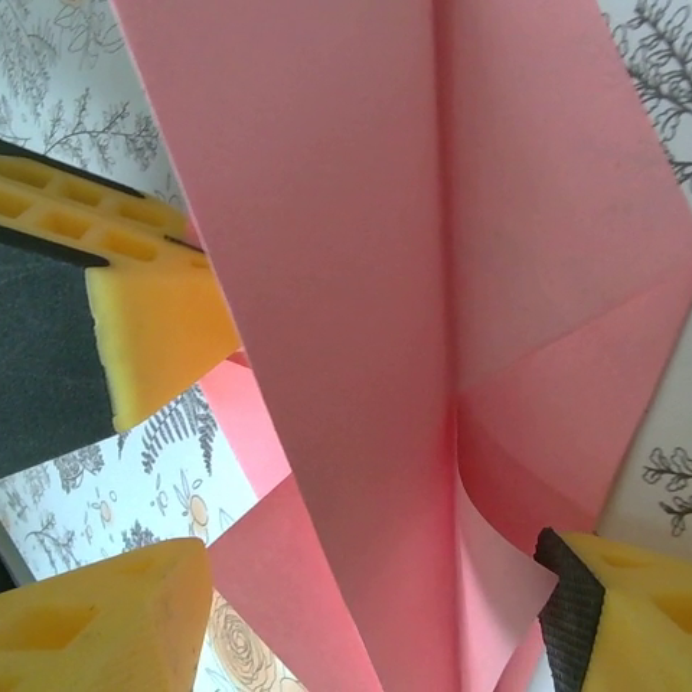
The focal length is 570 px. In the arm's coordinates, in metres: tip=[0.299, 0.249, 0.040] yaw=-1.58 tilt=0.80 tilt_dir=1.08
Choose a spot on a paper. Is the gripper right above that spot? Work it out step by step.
Paper: pixel (440, 251)
Where the gripper would land: (425, 533)
Error right in the picture ≈ -0.003 m
Error up in the picture ≈ 0.051 m
Picture right, in the arm's axes = (cos(yaw), sin(yaw)) = (cos(-1.58), sin(-1.58)) = (-0.009, -1.000)
Picture up, in the arm's axes = (-sin(yaw), cos(yaw)) = (1.000, -0.009)
Move = error right × picture right + error up × picture up = -0.003 × (-0.009, -1.000) + 0.051 × (1.000, -0.009) = (0.051, 0.003) m
Target = tip + move = (0.299, 0.249) + (0.051, 0.003) = (0.350, 0.252) m
Distance to move = √(0.051² + 0.003²) = 0.051 m
Lined up (within 0.02 m)? 0.051 ≥ 0.02, so no
